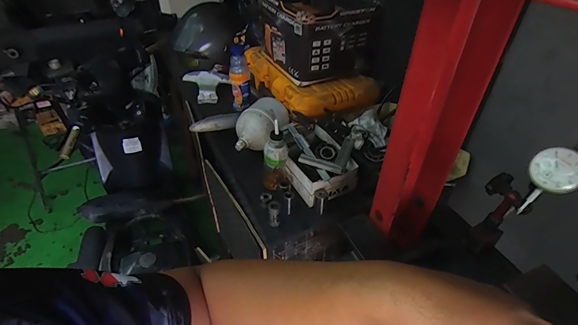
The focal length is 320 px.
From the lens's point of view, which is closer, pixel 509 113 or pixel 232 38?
pixel 509 113

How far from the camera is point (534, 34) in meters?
0.623

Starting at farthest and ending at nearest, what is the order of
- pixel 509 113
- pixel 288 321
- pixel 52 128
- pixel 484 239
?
pixel 52 128
pixel 509 113
pixel 484 239
pixel 288 321

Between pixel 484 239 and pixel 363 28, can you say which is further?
pixel 363 28

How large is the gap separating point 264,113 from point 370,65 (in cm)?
42.1

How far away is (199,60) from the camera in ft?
3.830

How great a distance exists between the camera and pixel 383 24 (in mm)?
960

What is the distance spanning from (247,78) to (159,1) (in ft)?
3.910

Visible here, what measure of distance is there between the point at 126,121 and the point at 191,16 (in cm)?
57.2

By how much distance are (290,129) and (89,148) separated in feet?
5.129

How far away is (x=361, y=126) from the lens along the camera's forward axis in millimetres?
839

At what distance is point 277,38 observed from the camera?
39.37 inches

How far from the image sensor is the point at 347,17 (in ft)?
2.914

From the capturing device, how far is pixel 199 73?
1.169 m

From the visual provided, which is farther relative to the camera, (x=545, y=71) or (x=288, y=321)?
(x=545, y=71)

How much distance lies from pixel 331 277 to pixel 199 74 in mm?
1068

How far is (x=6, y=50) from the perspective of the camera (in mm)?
1899

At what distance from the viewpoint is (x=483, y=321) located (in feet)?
0.651

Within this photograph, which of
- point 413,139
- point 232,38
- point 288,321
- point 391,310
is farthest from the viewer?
point 232,38

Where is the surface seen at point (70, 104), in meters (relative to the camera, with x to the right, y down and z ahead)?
(-0.776, -0.207, 1.136)

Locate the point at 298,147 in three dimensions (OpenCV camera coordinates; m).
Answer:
(0.024, -0.039, 0.810)

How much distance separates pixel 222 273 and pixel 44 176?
1868mm

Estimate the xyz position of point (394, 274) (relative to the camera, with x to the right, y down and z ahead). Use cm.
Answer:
(7.6, 8.1, 23.1)
